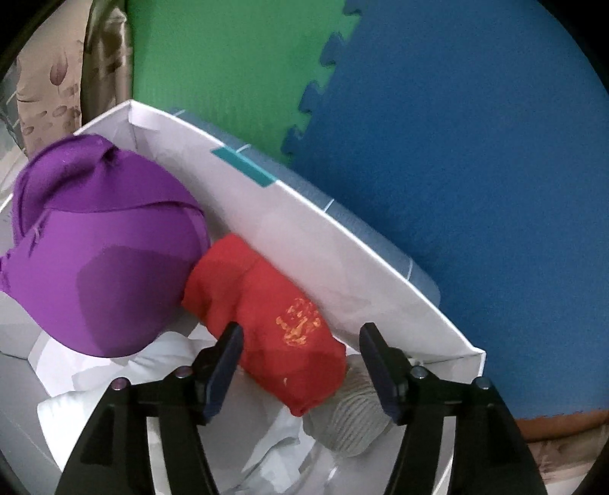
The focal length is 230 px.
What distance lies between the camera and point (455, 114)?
0.159 meters

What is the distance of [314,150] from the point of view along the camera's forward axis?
0.295 metres

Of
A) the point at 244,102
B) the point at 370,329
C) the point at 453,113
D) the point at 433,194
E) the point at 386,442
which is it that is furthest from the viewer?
the point at 244,102

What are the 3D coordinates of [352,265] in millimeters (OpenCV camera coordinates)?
(27, 1, 119)

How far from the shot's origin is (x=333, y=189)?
0.321 m

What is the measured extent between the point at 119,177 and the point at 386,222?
0.309 meters

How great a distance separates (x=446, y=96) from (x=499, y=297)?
0.941 ft

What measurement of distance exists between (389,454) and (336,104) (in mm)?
346

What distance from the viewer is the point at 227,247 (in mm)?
156

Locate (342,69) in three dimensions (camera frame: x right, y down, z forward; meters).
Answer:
(0.048, -0.220, 0.195)

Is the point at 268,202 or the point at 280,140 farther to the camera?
the point at 280,140

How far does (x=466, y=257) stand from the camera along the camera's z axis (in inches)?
10.23

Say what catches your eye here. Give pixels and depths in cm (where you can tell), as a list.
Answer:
- purple garment [95, 259]
- white box [343, 251]: 11.5 cm
- red underwear [267, 316]

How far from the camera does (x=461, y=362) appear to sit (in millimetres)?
115

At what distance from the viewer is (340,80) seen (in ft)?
0.679

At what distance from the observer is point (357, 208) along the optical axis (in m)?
0.319

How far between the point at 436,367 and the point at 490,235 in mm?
193
